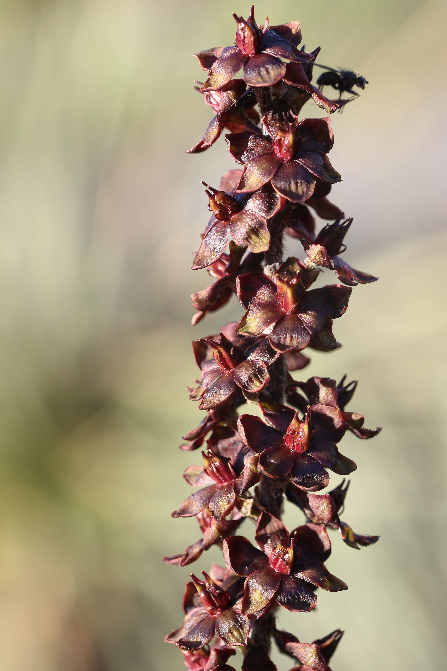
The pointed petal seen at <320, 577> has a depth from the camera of 5.9 cm.
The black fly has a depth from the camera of 7.4 cm.
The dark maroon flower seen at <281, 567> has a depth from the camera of 5.9 cm.
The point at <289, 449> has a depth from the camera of 5.9 cm.
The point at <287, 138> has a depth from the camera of 5.9 cm.
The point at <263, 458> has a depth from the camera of 5.7 cm.
